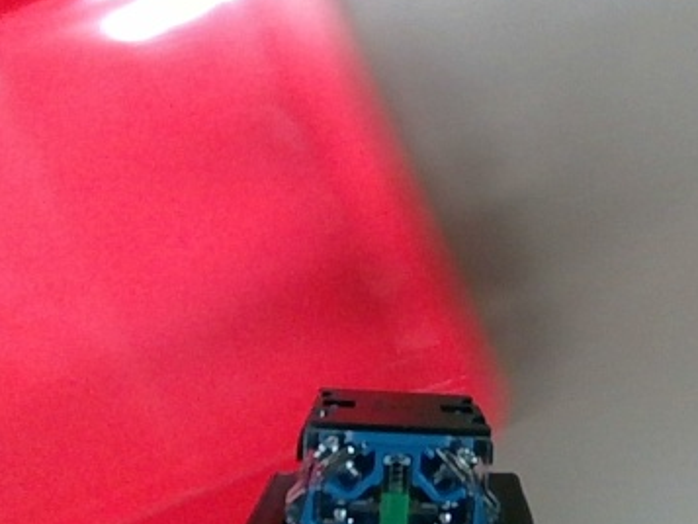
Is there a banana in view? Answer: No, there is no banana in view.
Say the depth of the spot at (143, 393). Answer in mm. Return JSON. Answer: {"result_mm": 360}
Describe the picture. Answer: A blurry, shiny red object fills the left side over a plain grey surface, with a blue and black gripper at the bottom edge.
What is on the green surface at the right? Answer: The surface at the right is grey, not green.
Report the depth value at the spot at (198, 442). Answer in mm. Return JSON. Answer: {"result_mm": 370}
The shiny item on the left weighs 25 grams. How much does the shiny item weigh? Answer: 25 grams
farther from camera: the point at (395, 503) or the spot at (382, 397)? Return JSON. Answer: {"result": "spot at (382, 397)"}
